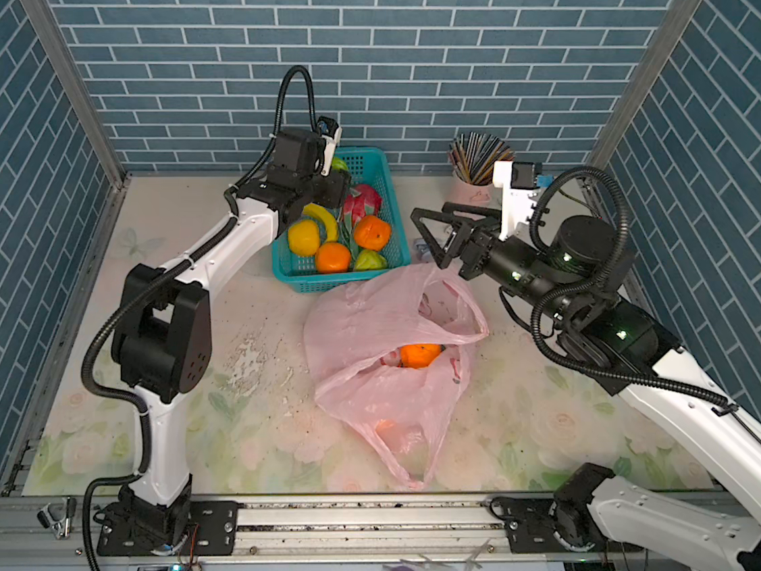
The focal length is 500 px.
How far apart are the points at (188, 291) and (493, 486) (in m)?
0.605
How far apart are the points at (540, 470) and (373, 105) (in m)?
0.774
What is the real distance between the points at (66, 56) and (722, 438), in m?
1.162
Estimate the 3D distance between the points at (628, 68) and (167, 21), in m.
0.953
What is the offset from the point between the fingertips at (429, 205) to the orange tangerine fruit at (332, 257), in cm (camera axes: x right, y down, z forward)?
-12.7, 9.8, 39.6
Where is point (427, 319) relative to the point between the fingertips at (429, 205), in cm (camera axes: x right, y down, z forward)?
1.5, 16.6, 9.7
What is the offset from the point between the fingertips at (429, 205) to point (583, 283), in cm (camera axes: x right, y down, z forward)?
12.3, 8.0, -15.0
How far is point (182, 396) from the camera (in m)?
0.556
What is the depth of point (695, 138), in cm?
91.7
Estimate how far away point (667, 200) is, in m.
0.989
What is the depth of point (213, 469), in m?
0.811
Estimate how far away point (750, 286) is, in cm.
79.7
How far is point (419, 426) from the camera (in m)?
0.792
